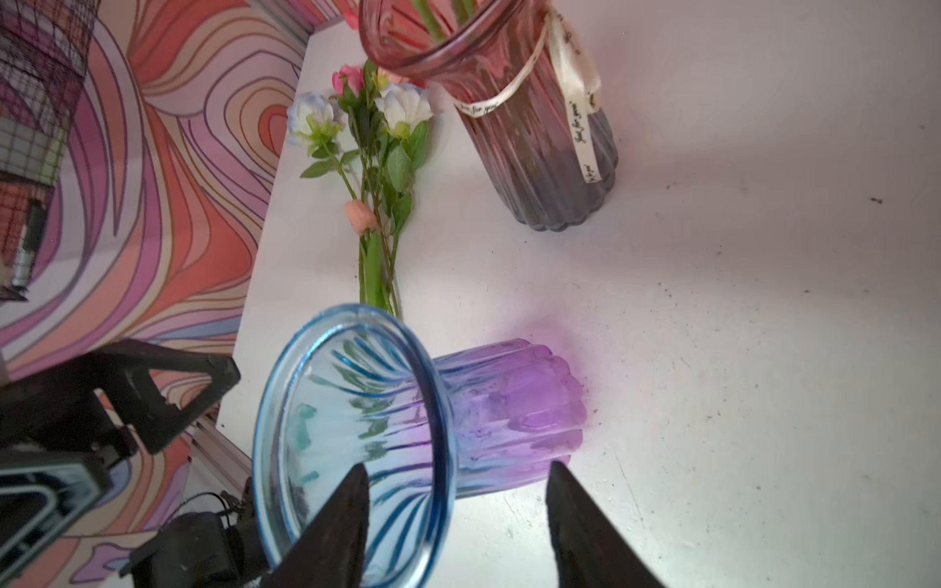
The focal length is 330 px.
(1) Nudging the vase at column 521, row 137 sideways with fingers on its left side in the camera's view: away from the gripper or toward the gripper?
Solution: away from the gripper
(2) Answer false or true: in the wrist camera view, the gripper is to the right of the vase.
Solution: false
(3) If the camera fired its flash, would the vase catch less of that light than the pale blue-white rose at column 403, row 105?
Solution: no
